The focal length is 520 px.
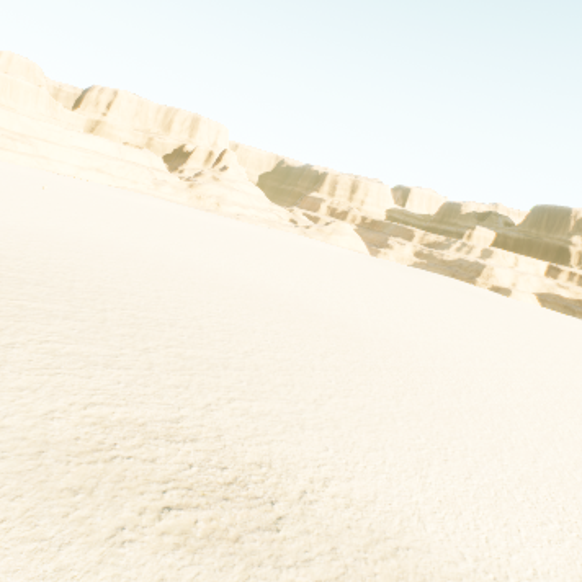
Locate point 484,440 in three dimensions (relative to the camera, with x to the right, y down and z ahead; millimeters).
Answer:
(5908, 4411, 16673)

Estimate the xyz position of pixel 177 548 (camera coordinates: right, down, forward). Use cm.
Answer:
(-164, 366, 831)

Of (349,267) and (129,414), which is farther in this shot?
(349,267)

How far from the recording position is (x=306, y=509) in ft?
33.7

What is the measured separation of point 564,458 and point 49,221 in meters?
32.0

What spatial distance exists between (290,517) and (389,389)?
9.85 metres

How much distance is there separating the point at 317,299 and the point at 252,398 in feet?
64.4

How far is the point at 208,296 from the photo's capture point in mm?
25767

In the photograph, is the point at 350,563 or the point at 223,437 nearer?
the point at 350,563

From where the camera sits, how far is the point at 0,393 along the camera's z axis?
36.7 feet

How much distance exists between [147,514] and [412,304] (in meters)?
39.1

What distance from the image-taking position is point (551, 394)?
25759 millimetres

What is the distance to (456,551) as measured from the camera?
10321 mm

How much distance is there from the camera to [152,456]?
10494 mm

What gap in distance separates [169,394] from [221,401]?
135 centimetres

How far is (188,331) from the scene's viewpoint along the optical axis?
19.2 m

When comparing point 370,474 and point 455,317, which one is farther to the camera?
point 455,317

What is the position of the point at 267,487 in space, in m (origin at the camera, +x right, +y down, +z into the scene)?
(-0.44, 3.62, 10.58)

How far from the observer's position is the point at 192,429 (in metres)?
12.0

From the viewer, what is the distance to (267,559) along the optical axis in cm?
863

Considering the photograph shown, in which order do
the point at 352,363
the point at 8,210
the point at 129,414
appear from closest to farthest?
the point at 129,414 → the point at 352,363 → the point at 8,210

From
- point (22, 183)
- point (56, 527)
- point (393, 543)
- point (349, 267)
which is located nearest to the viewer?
point (56, 527)

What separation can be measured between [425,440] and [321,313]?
49.3 feet
